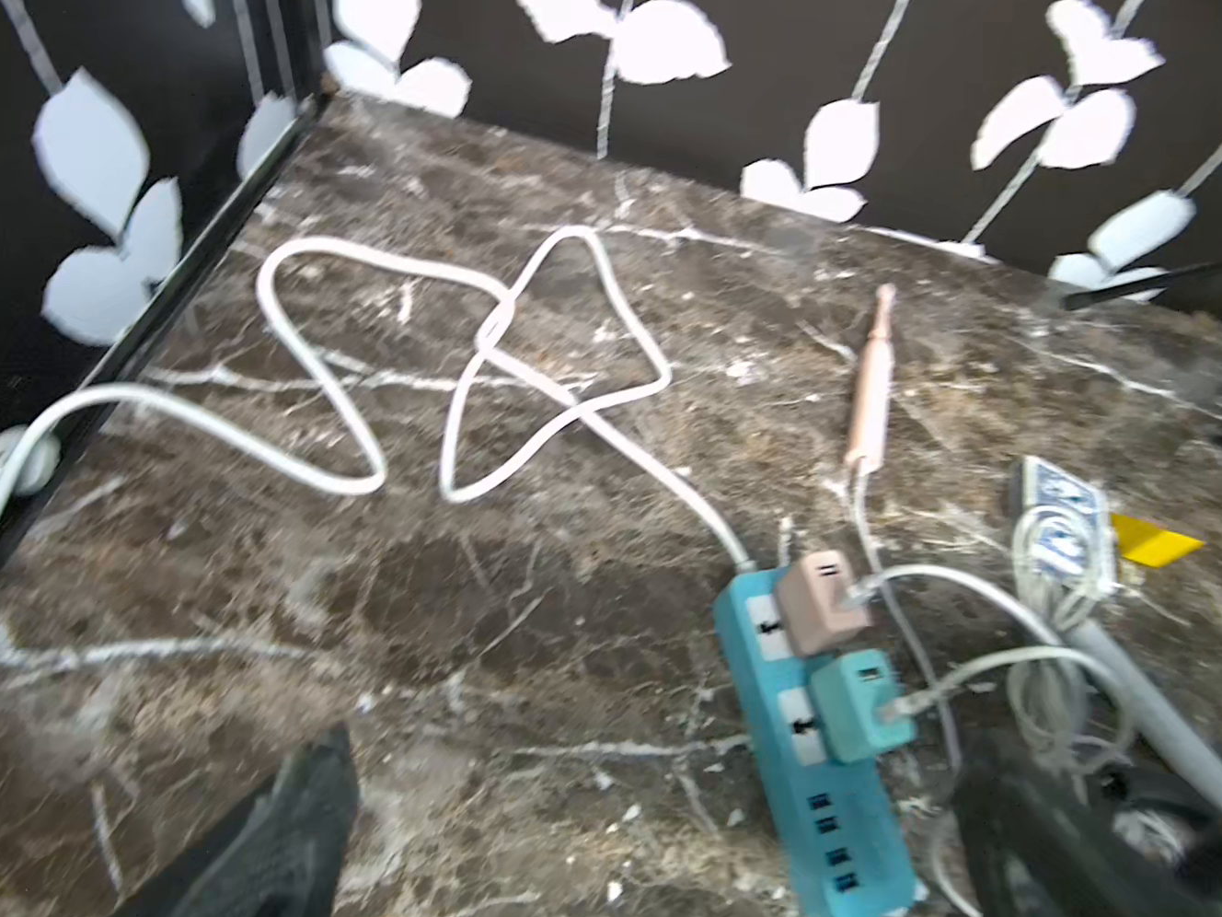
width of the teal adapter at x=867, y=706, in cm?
Roughly 4.0 centimeters.
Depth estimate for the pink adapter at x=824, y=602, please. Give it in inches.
Roughly 12.4 inches.
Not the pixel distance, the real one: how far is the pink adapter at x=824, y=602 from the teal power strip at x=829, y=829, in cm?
Roughly 9.9 centimeters.
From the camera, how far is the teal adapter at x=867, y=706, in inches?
Roughly 11.4 inches.
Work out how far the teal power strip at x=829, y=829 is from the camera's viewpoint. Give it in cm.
Roughly 29.8 centimeters.
